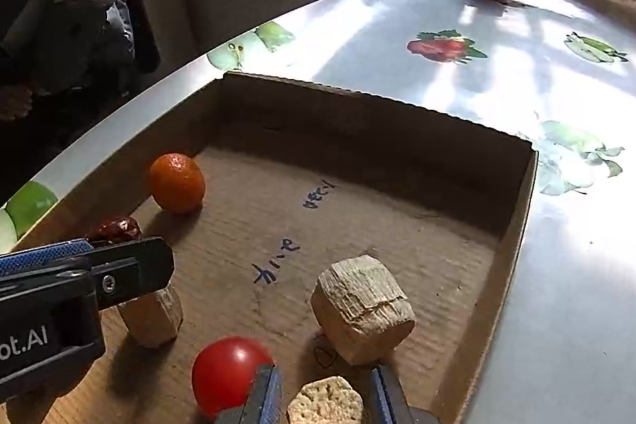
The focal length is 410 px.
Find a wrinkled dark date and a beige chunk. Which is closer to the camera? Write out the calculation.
Wrinkled dark date: at (117, 230), depth ~ 17.8 cm
Beige chunk: at (362, 309), depth ~ 13.0 cm
Comparison: 13.0 < 17.8
Answer: beige chunk
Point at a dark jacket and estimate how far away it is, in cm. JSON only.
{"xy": [39, 3], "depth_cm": 59.0}
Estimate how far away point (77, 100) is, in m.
0.789
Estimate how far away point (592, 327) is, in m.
0.151
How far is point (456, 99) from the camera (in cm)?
26.7
